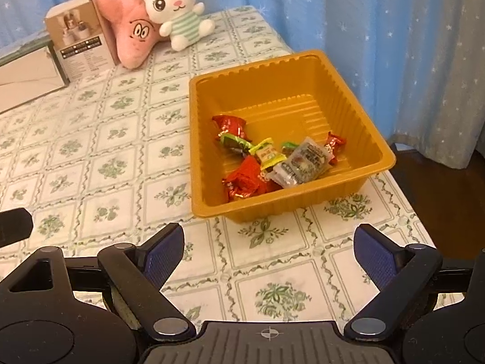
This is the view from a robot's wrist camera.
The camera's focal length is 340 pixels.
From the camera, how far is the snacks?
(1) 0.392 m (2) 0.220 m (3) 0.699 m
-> 1
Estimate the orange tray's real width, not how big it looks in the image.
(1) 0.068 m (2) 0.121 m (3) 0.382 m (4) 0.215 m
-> 4
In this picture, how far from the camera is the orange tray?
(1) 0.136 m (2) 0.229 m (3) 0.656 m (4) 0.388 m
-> 4
